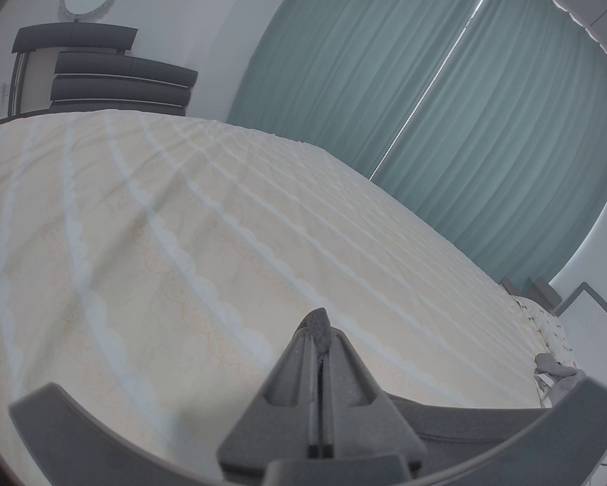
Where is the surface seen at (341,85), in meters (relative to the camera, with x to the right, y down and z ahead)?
(0.276, -1.195, 1.183)

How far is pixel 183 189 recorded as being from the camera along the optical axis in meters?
0.218

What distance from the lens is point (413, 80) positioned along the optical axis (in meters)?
0.932

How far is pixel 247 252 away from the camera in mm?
196

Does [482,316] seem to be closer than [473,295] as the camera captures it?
Yes

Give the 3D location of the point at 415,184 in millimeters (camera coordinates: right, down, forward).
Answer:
(779, -404, 1185)

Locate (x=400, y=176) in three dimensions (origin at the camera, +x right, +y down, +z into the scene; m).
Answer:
(0.679, -0.465, 1.220)

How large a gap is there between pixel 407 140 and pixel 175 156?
1.373 metres

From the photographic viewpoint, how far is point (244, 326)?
0.137m

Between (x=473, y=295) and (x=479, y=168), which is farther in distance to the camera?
(x=479, y=168)

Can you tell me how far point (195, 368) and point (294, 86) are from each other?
1891 millimetres

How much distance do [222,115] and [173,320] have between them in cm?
224.5

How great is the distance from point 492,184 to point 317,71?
157.3 centimetres

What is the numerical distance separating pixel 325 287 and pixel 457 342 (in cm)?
24.5

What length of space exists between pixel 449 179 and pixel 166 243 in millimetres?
1492

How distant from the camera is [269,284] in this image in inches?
7.03

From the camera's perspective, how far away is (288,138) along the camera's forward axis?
1.553 m

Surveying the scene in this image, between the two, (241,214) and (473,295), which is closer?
(241,214)

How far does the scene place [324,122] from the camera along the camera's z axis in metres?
1.355

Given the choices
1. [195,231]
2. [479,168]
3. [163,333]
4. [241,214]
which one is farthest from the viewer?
[479,168]

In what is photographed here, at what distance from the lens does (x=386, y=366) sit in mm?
160

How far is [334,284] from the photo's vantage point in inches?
8.62

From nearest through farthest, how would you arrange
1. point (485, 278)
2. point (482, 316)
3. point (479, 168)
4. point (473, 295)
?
point (482, 316) < point (473, 295) < point (485, 278) < point (479, 168)
